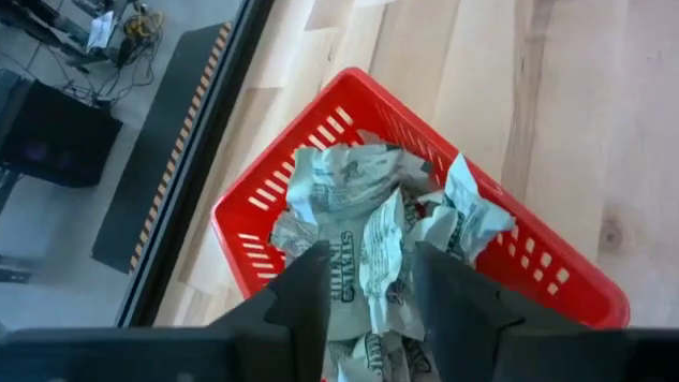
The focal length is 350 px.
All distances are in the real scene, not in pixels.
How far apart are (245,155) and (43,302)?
2.474 meters

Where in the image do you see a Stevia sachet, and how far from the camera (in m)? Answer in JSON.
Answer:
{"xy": [382, 266], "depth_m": 0.131}

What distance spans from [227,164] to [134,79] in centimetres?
252.7

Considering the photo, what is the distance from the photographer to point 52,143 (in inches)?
76.48

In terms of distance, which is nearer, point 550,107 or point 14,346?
point 14,346

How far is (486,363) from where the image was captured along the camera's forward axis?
0.063 metres

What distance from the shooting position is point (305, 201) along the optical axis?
146 mm

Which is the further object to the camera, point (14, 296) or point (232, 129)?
point (14, 296)

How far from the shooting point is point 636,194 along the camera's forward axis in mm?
148

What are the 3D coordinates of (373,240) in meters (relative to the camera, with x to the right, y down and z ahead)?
(0.014, 0.020, 0.139)

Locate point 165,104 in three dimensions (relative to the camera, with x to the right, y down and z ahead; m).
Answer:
(-1.015, -0.504, 2.028)

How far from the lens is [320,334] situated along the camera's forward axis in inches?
3.30

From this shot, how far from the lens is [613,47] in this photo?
0.172 m

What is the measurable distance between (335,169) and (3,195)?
10.078 feet

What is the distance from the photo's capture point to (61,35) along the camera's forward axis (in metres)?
2.728

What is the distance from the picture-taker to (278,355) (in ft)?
0.162

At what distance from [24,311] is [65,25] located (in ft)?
6.919

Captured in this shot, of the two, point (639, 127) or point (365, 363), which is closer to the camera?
point (365, 363)
